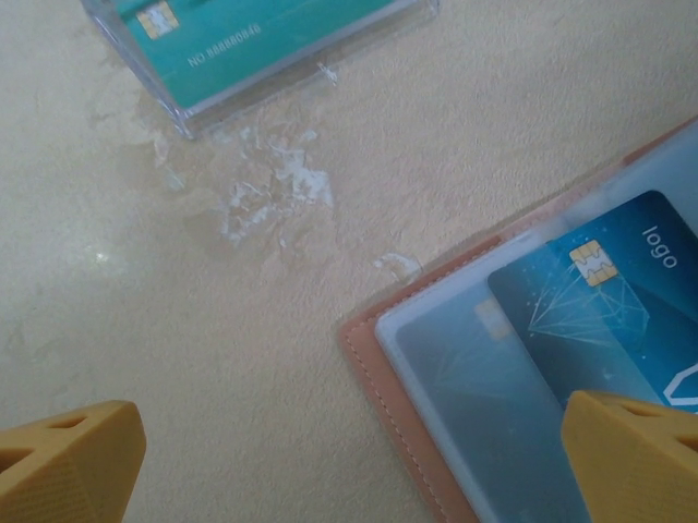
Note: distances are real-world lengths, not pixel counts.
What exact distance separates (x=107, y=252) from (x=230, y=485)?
94mm

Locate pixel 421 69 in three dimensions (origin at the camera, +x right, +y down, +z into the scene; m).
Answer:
(0.027, -0.067, 0.150)

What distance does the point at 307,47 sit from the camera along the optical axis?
0.15 metres

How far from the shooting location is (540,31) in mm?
144

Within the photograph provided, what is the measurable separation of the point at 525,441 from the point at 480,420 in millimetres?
12

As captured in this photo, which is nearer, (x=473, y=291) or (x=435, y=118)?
(x=473, y=291)

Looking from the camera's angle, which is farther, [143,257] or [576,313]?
[143,257]

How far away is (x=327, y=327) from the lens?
13.7cm

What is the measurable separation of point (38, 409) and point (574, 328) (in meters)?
0.18

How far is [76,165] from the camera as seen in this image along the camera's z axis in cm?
17.0

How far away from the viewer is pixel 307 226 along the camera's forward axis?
0.477ft

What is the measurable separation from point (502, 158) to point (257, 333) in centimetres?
9.8

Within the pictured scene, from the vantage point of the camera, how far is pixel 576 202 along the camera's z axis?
0.12 m

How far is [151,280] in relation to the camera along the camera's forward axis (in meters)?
0.15

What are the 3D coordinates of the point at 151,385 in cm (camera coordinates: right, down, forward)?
(-6.6, 4.3, 14.4)

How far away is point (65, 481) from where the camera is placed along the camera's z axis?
0.07 meters

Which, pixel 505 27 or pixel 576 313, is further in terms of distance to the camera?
pixel 505 27

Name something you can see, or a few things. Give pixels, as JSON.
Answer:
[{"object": "clear plastic case", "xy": [361, 48]}]
